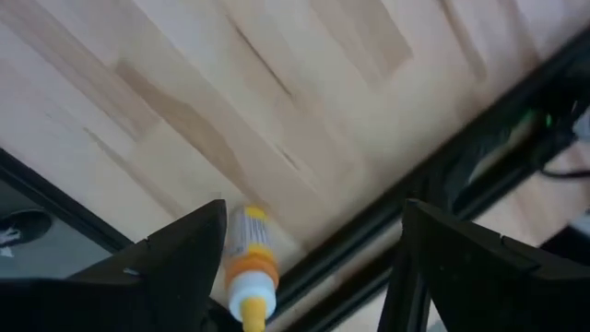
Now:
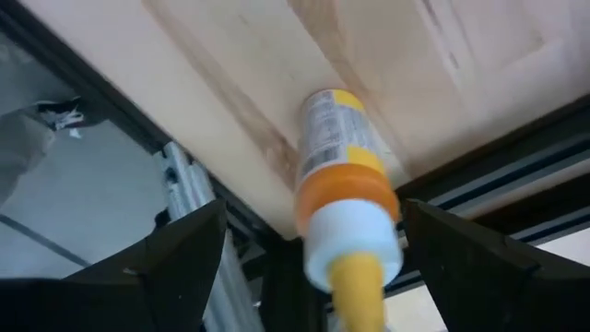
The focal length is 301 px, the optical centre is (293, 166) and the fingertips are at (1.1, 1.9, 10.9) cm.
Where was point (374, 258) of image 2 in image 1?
[262, 302]
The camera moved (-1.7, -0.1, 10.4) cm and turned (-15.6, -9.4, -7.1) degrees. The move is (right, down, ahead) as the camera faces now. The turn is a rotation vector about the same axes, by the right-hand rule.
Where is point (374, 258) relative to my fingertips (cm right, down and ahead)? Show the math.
Match in image 1: (262, 302)
Lens distortion: small
With the camera's turn undone = (262, 302) rotated by (15.6, 9.4, 7.1) degrees = (302, 210)
Parallax in x = 302 − 374 = -72 px
Pixels from centre = 302 − 293 = 9 px
Depth = (focal length × move right − pixels from centre × move ahead) / parallax = (301 × (-1.7) − 9 × 10.4) / (-72) = (-511.7 − 93.6) / (-72) = -605.3 / (-72) = 8.4 cm
Right of the camera = (x − centre x) × depth / focal length = (374 − 293) × 8.4 / 301 = 2.3 cm
Down from the camera = (y − centre y) × depth / focal length = (258 − 166) × 8.4 / 301 = 2.6 cm
Offset = (right, down, depth) − fingertips = (2.3, 2.6, 8.4) − (1.1, 1.9, 10.9) = (1.2, 0.7, -2.5) cm
If I closed now, would that point be between the fingertips? maybe
